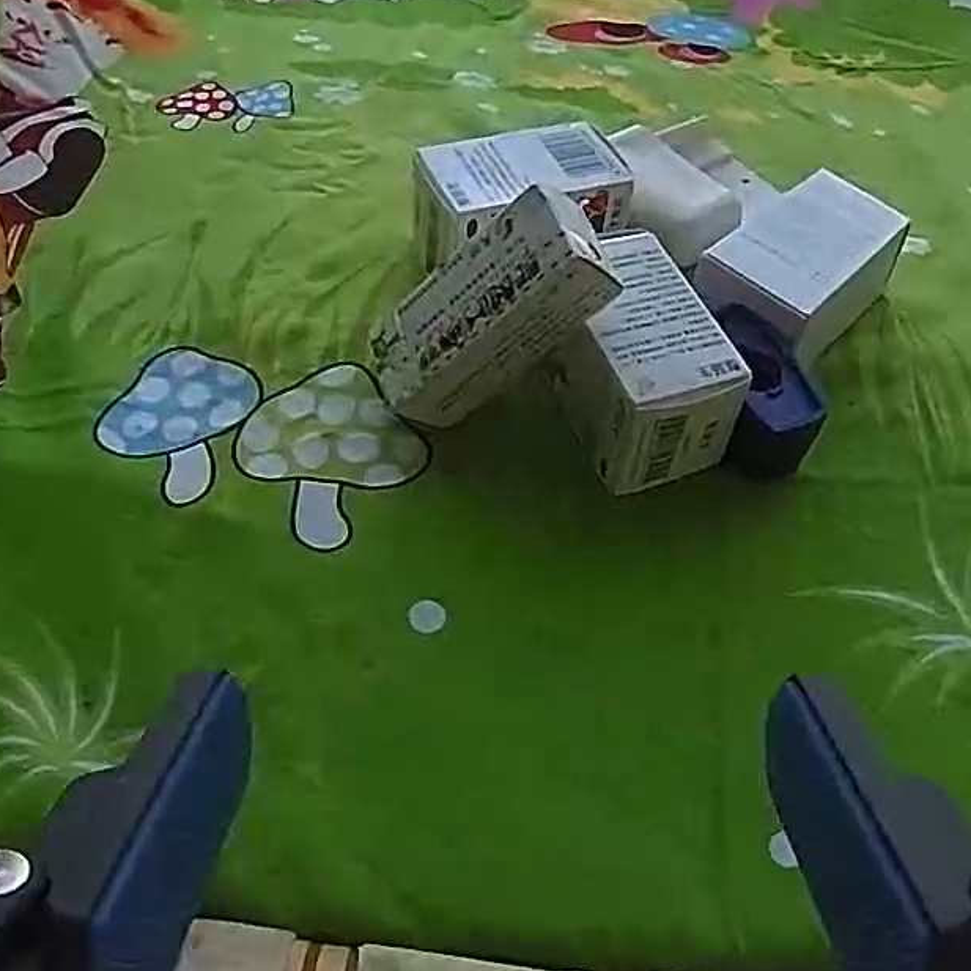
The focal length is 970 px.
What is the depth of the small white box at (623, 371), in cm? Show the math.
Real size ≈ 5.0 cm
Edges: (564, 400), (717, 325)
Size in the image = sqrt((717 - 564)^2 + (400 - 325)^2) = 170 px
Distance from the camera = focal length * real size / size in the image = 970 * 5.0 / 170 = 28.5 cm
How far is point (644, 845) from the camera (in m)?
0.22
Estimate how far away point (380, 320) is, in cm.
32.1
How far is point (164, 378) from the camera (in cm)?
30.1
